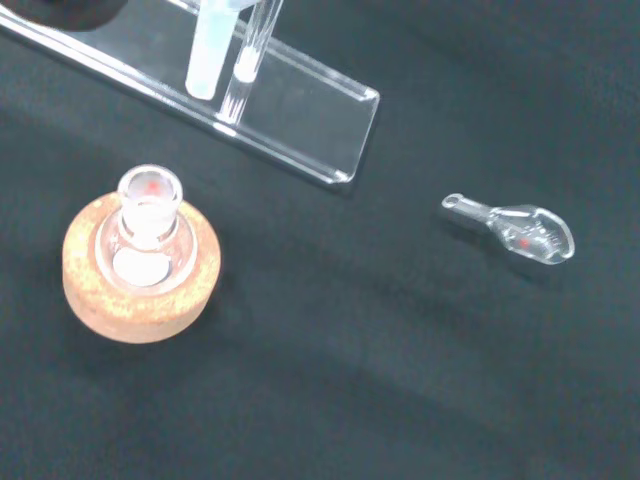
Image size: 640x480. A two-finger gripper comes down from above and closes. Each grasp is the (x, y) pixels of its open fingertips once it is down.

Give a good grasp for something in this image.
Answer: [[69, 194], [221, 231]]

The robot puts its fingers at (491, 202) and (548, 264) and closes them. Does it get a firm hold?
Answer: No

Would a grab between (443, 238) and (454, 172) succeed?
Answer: No

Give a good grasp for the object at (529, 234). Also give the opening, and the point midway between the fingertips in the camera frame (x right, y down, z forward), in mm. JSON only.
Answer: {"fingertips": [[514, 204], [515, 259]], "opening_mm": 51, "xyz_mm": [146, -7, 466]}

